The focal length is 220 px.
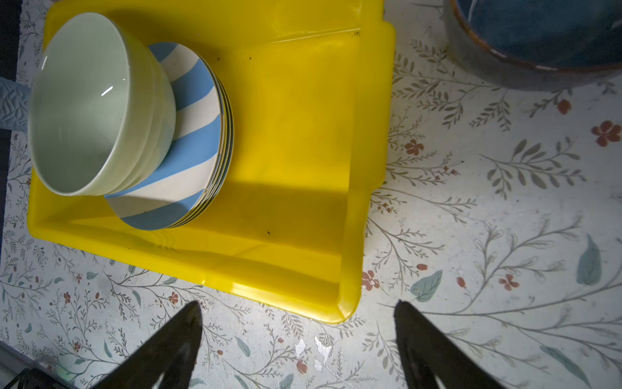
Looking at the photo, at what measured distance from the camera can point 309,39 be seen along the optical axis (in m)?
0.238

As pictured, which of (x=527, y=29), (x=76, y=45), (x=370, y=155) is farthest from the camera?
(x=76, y=45)

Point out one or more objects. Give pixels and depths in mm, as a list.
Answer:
- blue-white striped plate [192, 135]: 237 mm
- blue bowl [538, 33]: 172 mm
- pale green bowl [87, 108]: 259 mm

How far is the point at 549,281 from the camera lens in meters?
0.169

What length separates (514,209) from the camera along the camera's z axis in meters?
0.178

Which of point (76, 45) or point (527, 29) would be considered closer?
point (527, 29)

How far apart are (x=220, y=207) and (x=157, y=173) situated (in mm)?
79

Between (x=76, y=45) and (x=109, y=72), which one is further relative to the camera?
(x=109, y=72)

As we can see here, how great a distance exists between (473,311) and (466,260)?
0.040 metres

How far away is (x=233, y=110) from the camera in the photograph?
269 mm

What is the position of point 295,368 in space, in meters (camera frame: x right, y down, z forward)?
(-0.004, 0.181, 0.236)

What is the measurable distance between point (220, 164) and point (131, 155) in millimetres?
73

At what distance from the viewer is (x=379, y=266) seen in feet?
0.691

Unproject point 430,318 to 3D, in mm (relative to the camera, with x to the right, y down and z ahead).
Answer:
(117, 108, 195)

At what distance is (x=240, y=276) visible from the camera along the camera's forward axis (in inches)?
6.09

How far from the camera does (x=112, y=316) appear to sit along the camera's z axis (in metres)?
0.336

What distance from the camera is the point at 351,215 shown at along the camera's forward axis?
12.6 cm

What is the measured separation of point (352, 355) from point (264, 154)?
0.216 m
